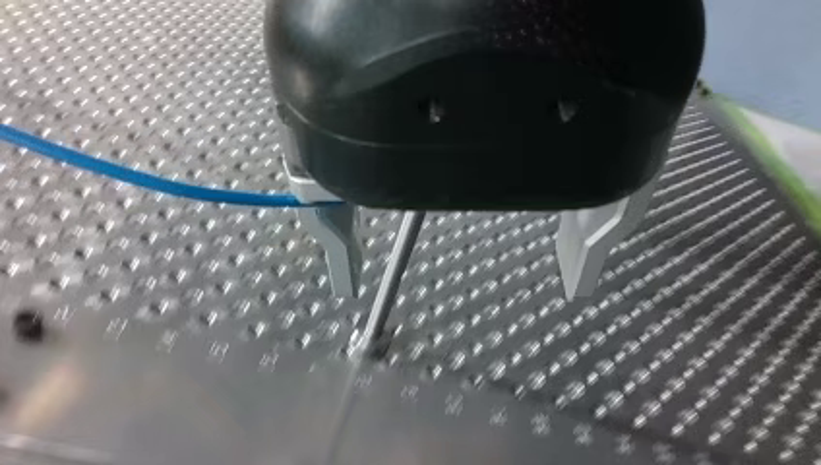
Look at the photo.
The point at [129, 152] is 0.0 centimeters above the work surface.
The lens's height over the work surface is 19.5 centimeters.
